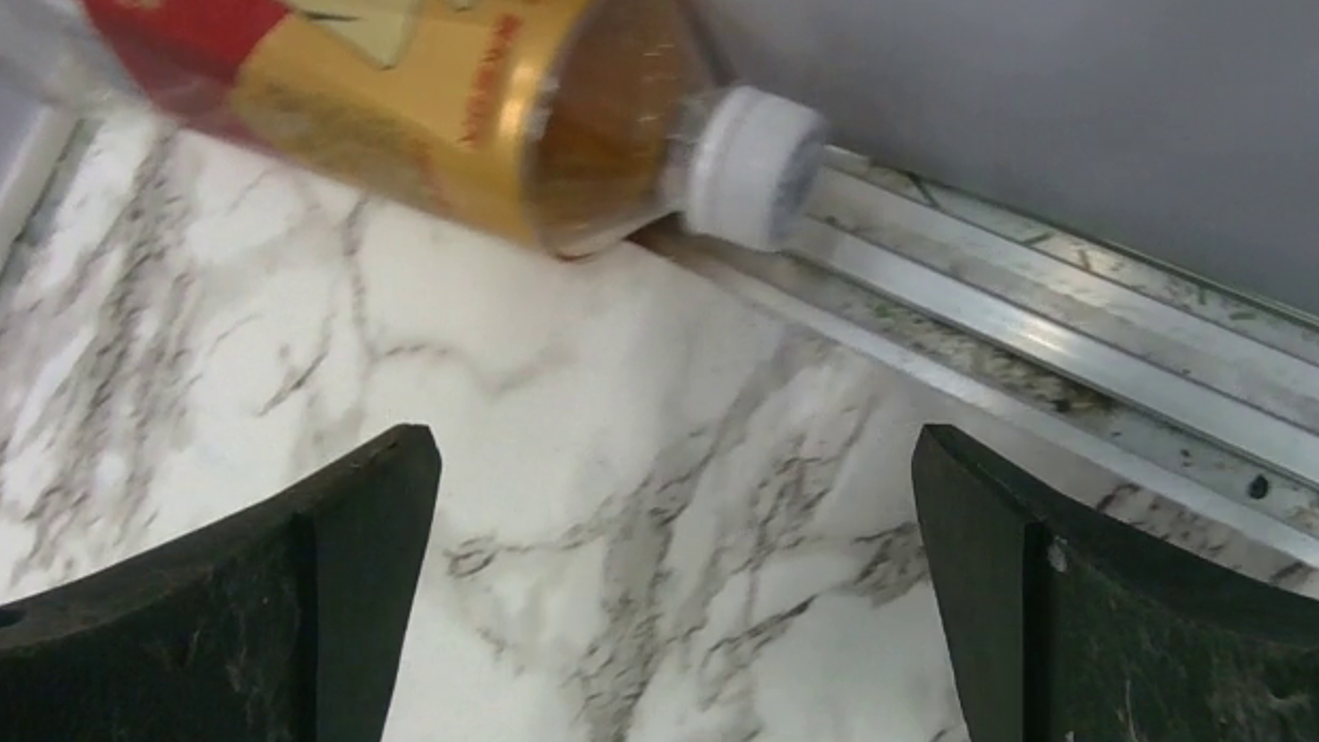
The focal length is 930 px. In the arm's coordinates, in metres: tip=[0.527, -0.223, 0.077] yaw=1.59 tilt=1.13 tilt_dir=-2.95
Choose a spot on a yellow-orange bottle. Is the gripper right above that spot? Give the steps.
Yellow-orange bottle: pixel (361, 24)
Spot straight below the gripper: (768, 467)
Error right in the picture ≈ -0.059 m
Error up in the picture ≈ 0.083 m
Picture right, in the arm's axes = (cos(yaw), sin(yaw)) = (cos(1.59), sin(1.59)) = (-0.019, 1.000)
Picture up, in the arm's axes = (-sin(yaw), cos(yaw)) = (-1.000, -0.019)
Move = error right × picture right + error up × picture up = -0.059 × (-0.019, 1.000) + 0.083 × (-1.000, -0.019) = (-0.082, -0.061) m
New position = tip + move = (0.527, -0.223) + (-0.082, -0.061) = (0.445, -0.284) m
Length of the move = √((-0.082)² + (-0.061)²) = 0.102 m
Lined up (within 0.02 m)? 0.102 ≥ 0.02, so no
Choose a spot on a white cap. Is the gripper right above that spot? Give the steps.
White cap: pixel (758, 154)
Spot straight below the gripper: (768, 467)
Error right in the picture ≈ 0.011 m
Error up in the picture ≈ 0.056 m
Picture right, in the arm's axes = (cos(yaw), sin(yaw)) = (cos(1.59), sin(1.59)) = (-0.019, 1.000)
Picture up, in the arm's axes = (-sin(yaw), cos(yaw)) = (-1.000, -0.019)
Move = error right × picture right + error up × picture up = 0.011 × (-0.019, 1.000) + 0.056 × (-1.000, -0.019) = (-0.056, 0.010) m
New position = tip + move = (0.527, -0.223) + (-0.056, 0.010) = (0.471, -0.213) m
Length of the move = √((-0.056)² + 0.010²) = 0.057 m
Lined up (within 0.02 m)? 0.057 ≥ 0.02, so no
